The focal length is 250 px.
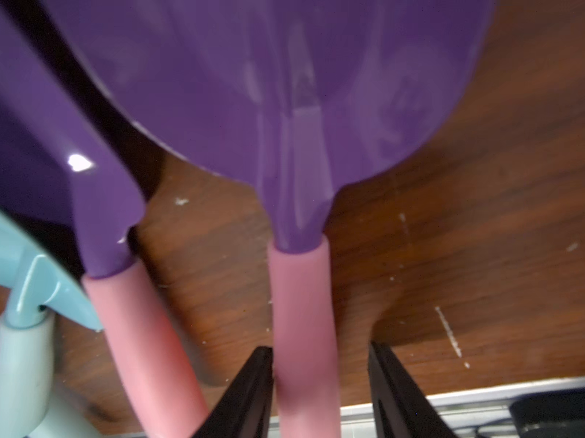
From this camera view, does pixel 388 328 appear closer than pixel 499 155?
No

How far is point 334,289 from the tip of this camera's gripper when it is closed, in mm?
29

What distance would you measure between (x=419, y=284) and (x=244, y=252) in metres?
0.06

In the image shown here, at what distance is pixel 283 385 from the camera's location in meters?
0.08

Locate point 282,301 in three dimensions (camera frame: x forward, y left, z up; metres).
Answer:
(0.076, 0.003, -0.024)

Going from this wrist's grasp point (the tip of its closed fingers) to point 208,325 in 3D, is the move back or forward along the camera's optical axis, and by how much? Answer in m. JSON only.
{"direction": "forward", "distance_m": 0.022}

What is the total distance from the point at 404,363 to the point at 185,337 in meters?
0.10

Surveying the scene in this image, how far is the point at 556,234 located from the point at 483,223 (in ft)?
0.06

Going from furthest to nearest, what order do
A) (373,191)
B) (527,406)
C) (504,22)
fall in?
(527,406), (373,191), (504,22)

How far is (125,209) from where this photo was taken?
0.270 feet

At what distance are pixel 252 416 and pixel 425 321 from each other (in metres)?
0.06

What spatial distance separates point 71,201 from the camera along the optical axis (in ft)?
0.27

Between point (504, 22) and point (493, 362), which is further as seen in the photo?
point (493, 362)

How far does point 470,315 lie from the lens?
3.18 inches

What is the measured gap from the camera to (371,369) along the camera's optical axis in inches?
3.57

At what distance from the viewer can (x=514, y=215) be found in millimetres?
62

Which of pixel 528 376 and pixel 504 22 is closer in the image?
pixel 504 22

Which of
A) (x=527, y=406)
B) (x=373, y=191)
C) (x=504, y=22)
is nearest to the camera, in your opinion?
(x=504, y=22)

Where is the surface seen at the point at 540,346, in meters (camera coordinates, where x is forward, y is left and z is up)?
(0.080, -0.087, -0.042)

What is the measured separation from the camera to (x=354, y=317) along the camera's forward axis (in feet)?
0.31

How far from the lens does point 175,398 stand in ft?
0.34

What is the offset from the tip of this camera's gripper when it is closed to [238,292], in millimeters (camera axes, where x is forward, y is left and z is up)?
(7, 29, 23)

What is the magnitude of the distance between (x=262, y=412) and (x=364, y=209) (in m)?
0.07

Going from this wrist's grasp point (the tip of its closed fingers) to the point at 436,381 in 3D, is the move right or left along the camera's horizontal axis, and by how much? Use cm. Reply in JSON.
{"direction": "right", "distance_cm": 5.4}

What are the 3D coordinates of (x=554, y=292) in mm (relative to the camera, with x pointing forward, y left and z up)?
(69, -80, -21)

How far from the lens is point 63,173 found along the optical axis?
3.04 inches

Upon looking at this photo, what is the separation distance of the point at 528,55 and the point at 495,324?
7.7cm
